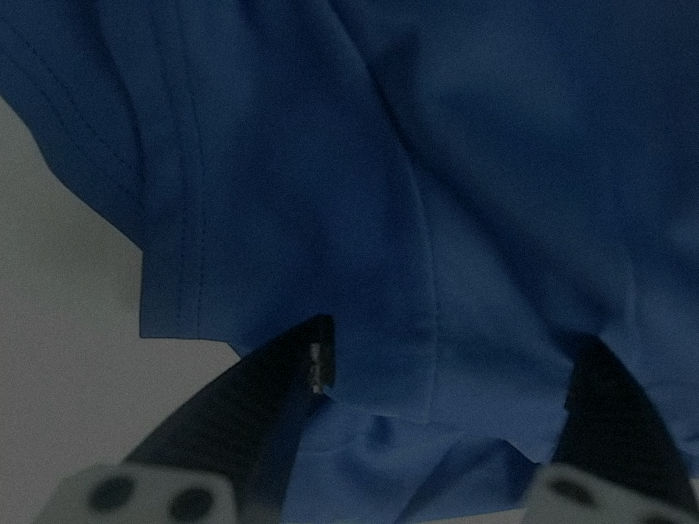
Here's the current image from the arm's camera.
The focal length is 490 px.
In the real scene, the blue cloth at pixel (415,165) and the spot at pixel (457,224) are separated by 2 cm, point to point.
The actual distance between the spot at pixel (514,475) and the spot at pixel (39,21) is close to 21 cm.
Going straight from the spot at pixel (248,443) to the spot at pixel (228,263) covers 7 cm.
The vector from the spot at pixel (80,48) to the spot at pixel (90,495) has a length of 12 cm.
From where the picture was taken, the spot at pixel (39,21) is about 13 cm away.
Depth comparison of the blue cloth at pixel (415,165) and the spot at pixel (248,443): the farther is the blue cloth at pixel (415,165).
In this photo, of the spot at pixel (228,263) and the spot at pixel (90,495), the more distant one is the spot at pixel (228,263).
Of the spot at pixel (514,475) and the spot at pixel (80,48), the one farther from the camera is the spot at pixel (514,475).
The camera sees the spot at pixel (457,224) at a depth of 14 cm.
